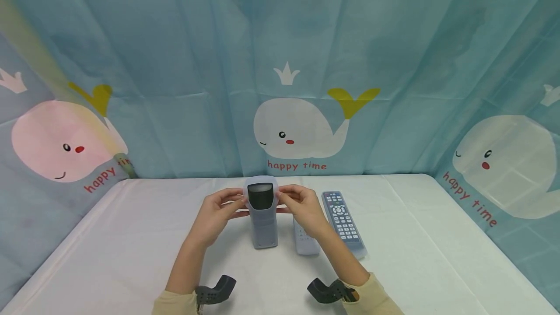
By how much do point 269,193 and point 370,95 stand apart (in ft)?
1.103

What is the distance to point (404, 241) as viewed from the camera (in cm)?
47.6

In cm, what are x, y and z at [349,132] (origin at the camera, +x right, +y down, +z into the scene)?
(17.1, -7.4, 54.4)

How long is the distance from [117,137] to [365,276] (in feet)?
2.184

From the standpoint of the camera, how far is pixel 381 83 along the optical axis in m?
0.453

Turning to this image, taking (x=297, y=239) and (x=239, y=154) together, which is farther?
(x=239, y=154)

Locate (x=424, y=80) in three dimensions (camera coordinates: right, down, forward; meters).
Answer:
(0.313, -0.194, 0.459)

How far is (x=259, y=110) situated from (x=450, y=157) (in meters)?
0.575

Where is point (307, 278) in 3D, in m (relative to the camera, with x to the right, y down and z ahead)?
(0.044, 0.274, 0.414)

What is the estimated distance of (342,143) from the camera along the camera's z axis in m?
0.568

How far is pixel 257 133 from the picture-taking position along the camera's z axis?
1.828 feet

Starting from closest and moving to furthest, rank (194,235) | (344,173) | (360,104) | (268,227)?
(194,235), (268,227), (360,104), (344,173)

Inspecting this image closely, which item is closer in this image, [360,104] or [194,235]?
[194,235]

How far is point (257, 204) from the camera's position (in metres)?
0.397

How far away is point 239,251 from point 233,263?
0.096ft

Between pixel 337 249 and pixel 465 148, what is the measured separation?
1.654ft

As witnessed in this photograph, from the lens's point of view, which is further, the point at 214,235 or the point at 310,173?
the point at 310,173

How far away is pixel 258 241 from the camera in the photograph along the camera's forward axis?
44.3 centimetres

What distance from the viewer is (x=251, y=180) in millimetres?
405

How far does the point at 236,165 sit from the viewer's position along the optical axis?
62.4 centimetres

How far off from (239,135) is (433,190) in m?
0.602

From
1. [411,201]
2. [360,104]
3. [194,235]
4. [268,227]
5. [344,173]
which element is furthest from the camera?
[344,173]

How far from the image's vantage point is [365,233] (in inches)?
19.56
